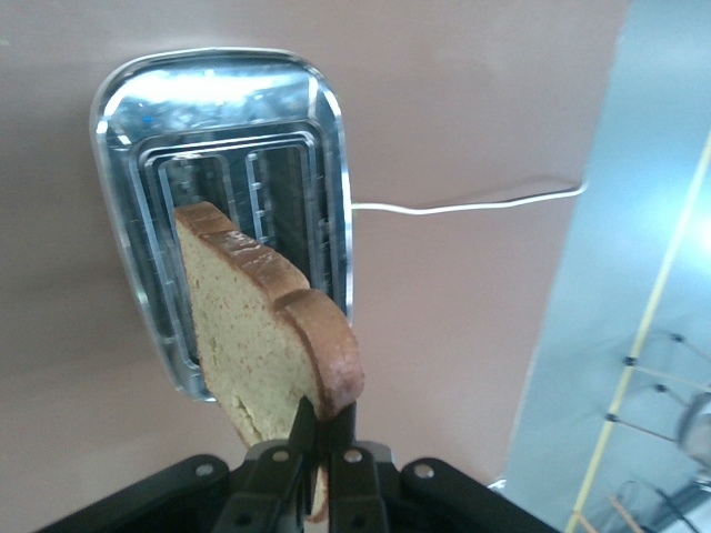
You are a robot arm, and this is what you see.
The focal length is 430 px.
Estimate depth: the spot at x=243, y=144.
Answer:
27.3 cm.
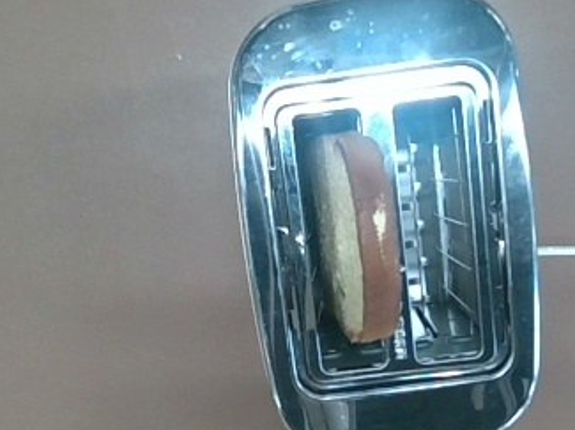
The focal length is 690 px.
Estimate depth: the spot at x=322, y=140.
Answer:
36.3 cm.
